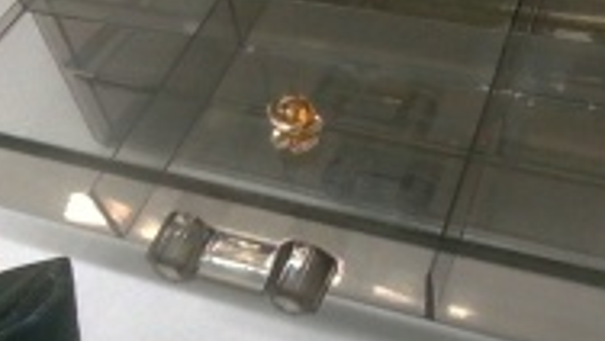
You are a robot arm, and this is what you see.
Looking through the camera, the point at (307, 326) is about 21 centimeters away.
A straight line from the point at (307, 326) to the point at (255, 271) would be 9 centimeters long.
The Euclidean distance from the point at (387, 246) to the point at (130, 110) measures 15 centimeters.
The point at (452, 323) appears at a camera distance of 13 centimeters.
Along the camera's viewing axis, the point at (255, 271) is 13 centimeters out.
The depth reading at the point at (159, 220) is 14 centimeters.
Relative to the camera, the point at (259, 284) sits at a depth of 13 centimeters.
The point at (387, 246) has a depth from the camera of 12 centimeters.
